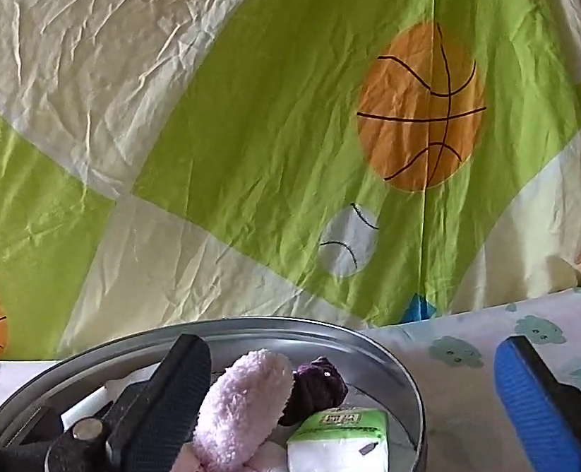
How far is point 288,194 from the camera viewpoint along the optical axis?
416 millimetres

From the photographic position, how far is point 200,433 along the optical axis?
0.207 m

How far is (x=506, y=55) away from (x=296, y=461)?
1.336ft

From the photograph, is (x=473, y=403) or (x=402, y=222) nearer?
(x=473, y=403)

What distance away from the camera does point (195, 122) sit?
0.381m

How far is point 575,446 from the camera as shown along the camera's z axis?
0.062 meters

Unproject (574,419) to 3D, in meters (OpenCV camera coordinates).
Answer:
(0.057, 0.039, 0.069)

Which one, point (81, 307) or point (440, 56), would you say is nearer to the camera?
point (440, 56)

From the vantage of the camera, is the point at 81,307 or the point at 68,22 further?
the point at 81,307

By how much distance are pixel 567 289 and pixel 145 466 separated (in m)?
0.496

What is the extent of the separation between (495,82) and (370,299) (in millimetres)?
257

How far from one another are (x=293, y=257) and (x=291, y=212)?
0.145 feet

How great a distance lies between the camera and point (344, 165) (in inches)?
15.94

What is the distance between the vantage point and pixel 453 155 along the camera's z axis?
402 millimetres

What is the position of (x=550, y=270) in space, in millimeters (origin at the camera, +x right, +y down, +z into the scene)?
(284, 41, 415)

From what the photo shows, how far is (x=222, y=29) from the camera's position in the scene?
35.0cm

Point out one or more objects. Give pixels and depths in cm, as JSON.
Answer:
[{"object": "fluffy pink puff", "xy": [244, 409], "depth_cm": 20.3}]

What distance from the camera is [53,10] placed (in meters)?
0.333
